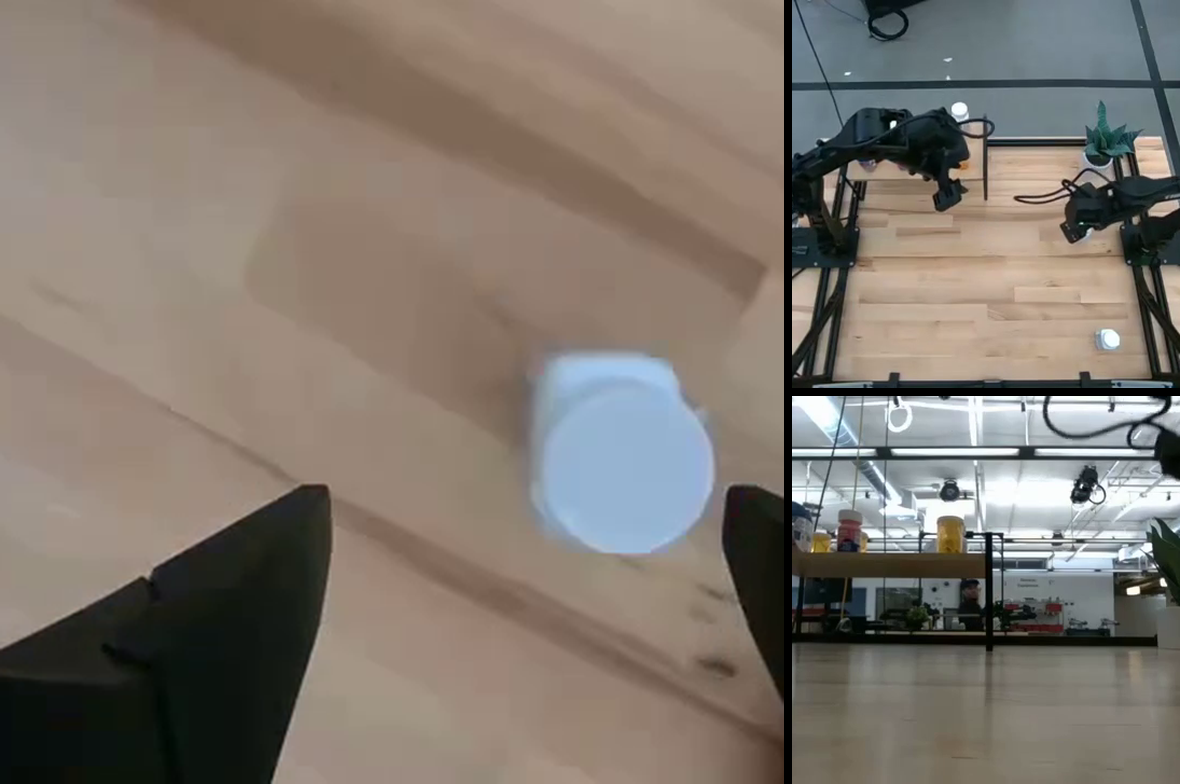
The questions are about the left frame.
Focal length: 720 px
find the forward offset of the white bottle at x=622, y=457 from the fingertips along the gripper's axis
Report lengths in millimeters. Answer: About 52 millimeters
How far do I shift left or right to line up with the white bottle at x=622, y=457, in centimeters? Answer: Right: 2.4 centimeters
